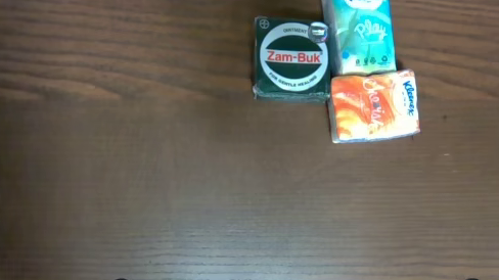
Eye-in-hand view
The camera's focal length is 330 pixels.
Judging by the image, which way, down or up, should the green Zam-Buk tin at pixel (292, 63) go to reach the teal tissue pack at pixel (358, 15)?
up
Check this for me: is the green Zam-Buk tin at pixel (292, 63) wider than 0.08 metres?
nope
